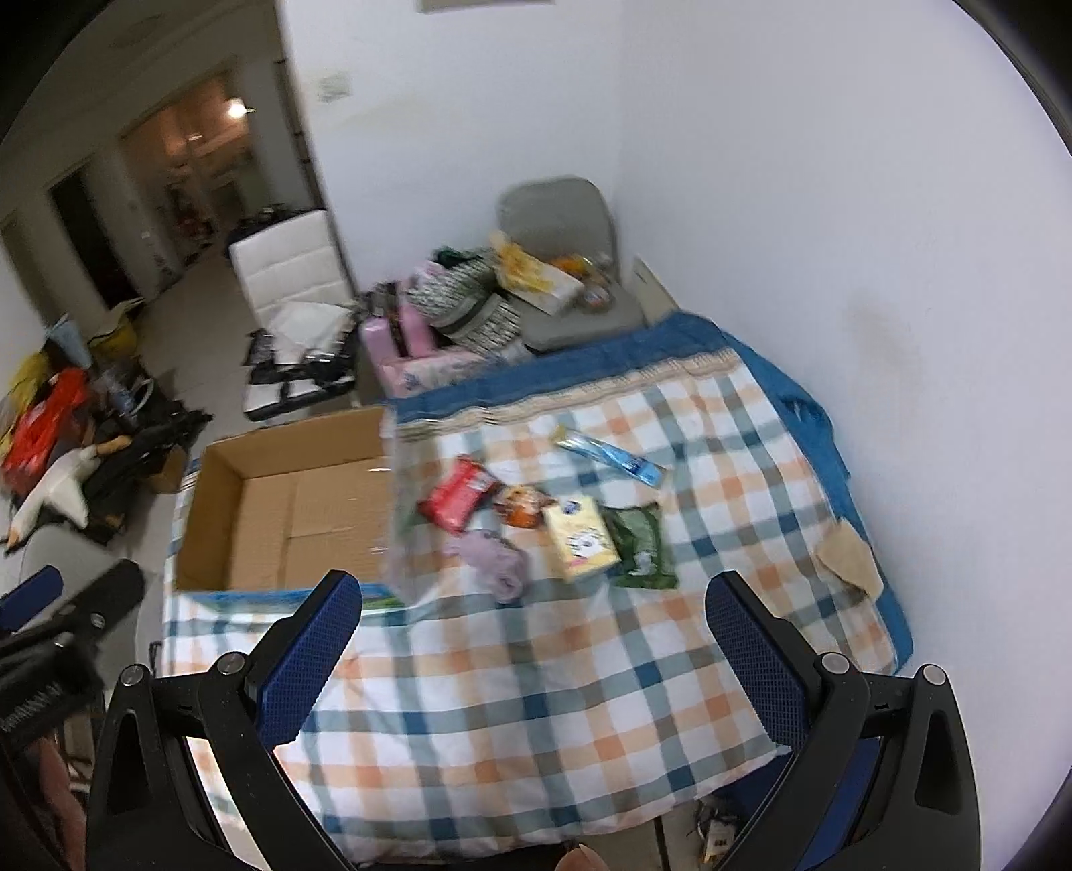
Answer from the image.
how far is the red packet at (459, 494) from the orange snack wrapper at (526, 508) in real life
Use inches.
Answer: I'd say 3.7 inches.
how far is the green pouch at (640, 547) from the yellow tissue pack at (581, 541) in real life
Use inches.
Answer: I'd say 2.9 inches.
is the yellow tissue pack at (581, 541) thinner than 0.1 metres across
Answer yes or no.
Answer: yes
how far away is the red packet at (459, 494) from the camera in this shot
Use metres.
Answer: Around 0.538 metres.
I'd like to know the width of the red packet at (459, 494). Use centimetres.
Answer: The red packet at (459, 494): about 6.3 centimetres.
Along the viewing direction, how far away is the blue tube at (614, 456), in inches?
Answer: 22.2 inches, roughly.
